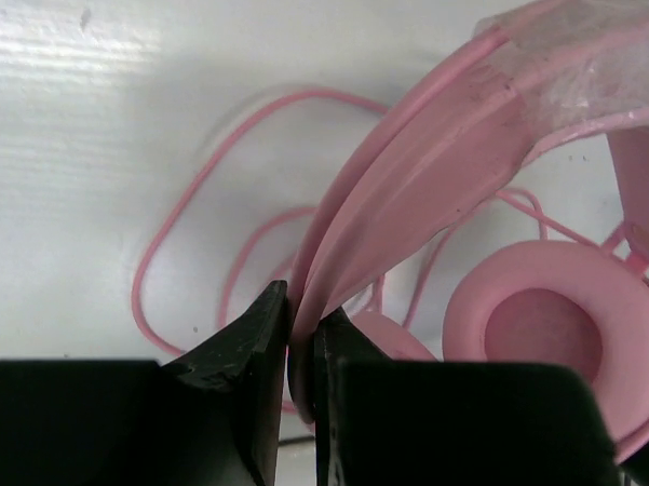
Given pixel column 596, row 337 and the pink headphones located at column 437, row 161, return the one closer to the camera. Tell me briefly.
I'd say the pink headphones located at column 437, row 161.
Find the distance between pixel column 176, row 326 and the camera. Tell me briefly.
It's roughly 0.26 meters from the lens.
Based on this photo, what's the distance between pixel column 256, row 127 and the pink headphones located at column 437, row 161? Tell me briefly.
Around 0.17 meters, point to point.
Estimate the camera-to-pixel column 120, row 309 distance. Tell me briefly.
I'd estimate 0.25 meters.
